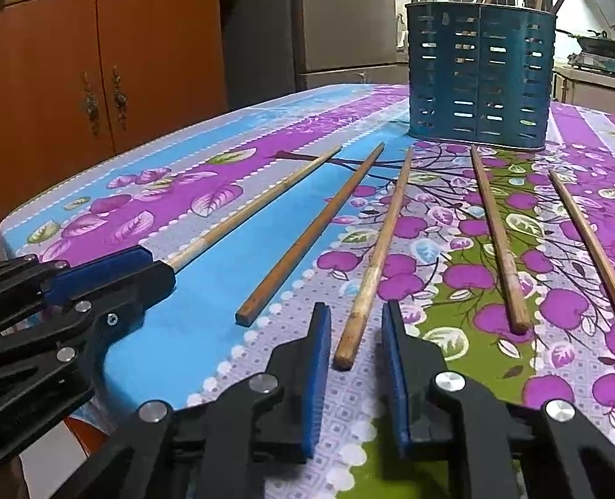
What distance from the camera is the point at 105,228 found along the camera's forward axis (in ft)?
0.77

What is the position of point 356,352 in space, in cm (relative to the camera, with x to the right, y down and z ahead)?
(1.7, 3.6, 12.2)

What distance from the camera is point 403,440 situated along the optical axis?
6.7 centimetres

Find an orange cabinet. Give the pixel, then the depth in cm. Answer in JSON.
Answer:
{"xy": [79, 76], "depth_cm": 65.3}

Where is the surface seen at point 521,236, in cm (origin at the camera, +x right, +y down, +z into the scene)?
(11.4, -0.6, 17.0)

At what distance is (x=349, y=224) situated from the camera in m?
0.20

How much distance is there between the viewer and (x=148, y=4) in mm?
717

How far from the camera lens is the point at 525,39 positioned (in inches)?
9.30

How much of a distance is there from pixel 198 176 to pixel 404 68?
5.557ft

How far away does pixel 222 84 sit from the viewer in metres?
1.02

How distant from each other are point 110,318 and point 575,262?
0.699 feet

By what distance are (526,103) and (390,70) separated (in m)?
1.13

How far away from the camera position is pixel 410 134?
352mm

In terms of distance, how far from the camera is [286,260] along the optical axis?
169mm

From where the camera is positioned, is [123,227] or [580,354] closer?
[580,354]

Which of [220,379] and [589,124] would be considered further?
[589,124]

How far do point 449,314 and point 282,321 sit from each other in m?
0.07

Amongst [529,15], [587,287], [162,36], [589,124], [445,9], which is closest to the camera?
[587,287]
